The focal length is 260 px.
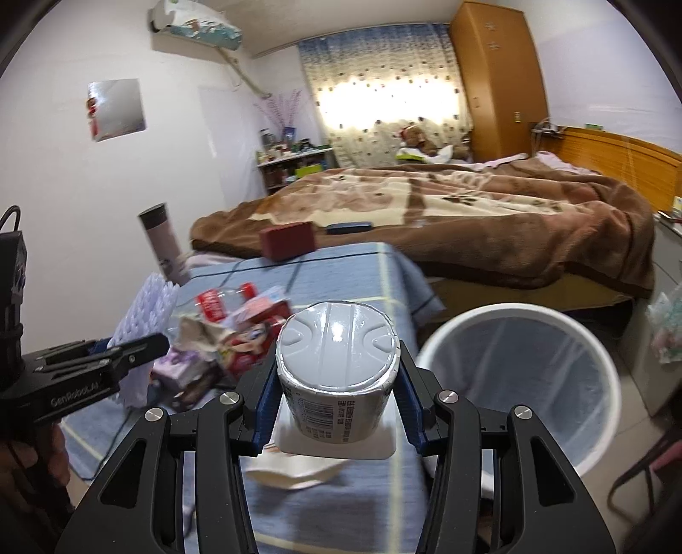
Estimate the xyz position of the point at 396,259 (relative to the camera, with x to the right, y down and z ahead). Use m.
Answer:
(0.121, -0.045, 0.498)

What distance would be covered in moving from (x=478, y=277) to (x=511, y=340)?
340mm

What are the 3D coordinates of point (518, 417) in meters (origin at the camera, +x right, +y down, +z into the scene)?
(0.057, 0.042, 0.058)

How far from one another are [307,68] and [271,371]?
2.951 meters

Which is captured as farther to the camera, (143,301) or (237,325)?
(237,325)

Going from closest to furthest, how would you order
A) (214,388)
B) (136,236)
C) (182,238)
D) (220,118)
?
(214,388), (136,236), (182,238), (220,118)

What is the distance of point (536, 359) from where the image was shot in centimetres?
26.1

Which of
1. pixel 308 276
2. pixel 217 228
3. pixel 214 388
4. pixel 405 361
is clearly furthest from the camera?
pixel 217 228

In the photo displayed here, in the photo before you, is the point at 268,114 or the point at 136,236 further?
the point at 268,114

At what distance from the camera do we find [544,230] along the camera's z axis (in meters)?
0.539

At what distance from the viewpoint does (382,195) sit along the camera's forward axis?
3.281ft

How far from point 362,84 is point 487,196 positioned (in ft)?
6.733

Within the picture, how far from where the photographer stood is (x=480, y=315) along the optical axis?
0.284 metres

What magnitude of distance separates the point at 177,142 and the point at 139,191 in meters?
0.474

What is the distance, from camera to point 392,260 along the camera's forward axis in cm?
46.7

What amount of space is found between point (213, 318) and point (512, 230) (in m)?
0.701

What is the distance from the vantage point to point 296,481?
0.519 feet

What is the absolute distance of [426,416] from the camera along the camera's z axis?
69 mm

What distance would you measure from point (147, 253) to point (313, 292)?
4.193 ft

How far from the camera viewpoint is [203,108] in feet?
4.930

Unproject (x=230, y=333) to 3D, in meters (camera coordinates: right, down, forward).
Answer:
(-0.121, 0.059, 0.288)

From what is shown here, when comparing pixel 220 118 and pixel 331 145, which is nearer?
pixel 220 118

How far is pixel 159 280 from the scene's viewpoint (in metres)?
0.184
